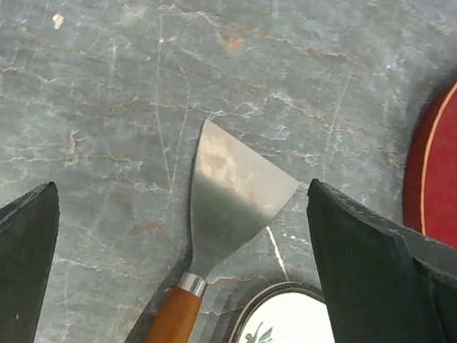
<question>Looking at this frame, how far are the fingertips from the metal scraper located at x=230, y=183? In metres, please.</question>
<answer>0.170 m</answer>
